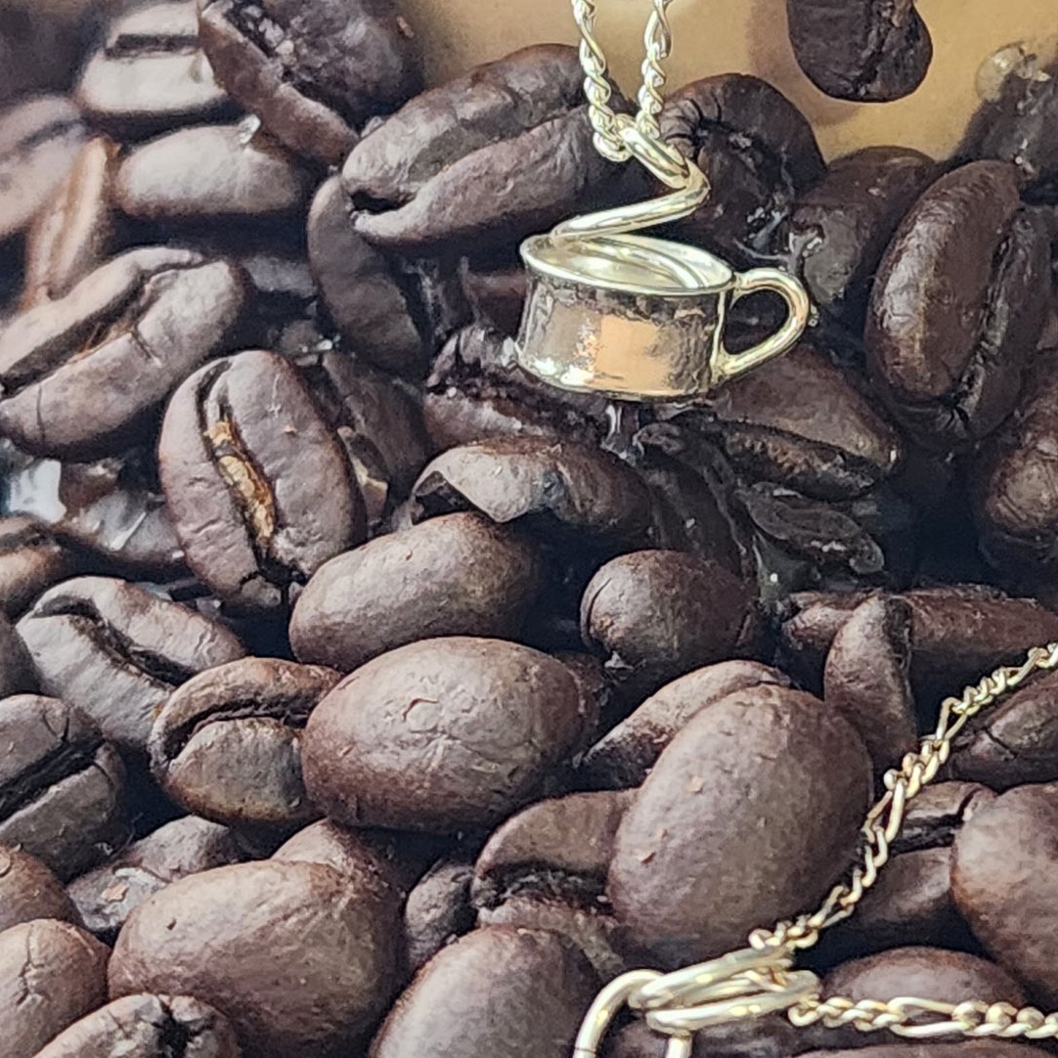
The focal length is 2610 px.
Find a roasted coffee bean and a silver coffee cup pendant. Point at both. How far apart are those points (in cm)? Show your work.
Roasted coffee bean: at (960, 305), depth ≈ 11.1 cm
Silver coffee cup pendant: at (640, 315), depth ≈ 10.6 cm
Difference in the image plane ≈ 1.3 cm
Depth difference = 11.1 - 10.6 = 0.5 cm
Total distance = √(difference in the image plane² + depth difference²) = √(1.3² + 0.5²) = 1.4 cm
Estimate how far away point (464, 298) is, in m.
0.119
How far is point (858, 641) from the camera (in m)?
0.103
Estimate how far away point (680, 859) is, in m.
0.094
